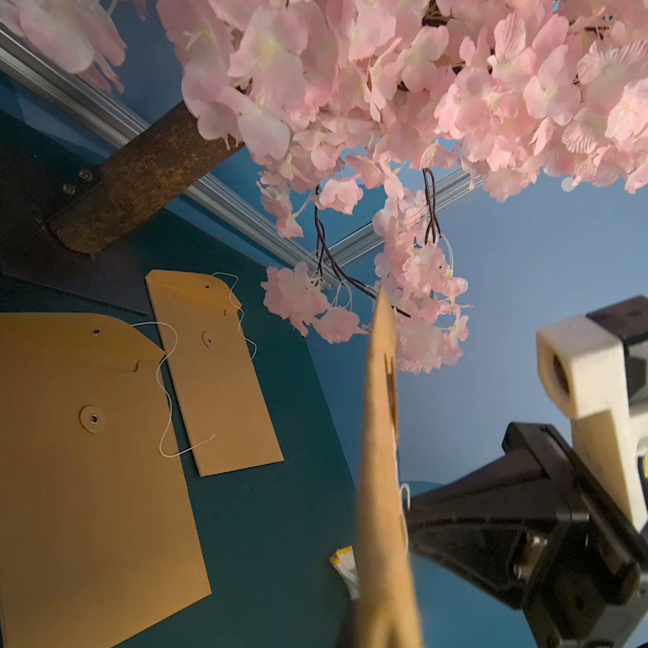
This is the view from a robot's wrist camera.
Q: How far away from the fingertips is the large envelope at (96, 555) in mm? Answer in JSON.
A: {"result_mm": 308}
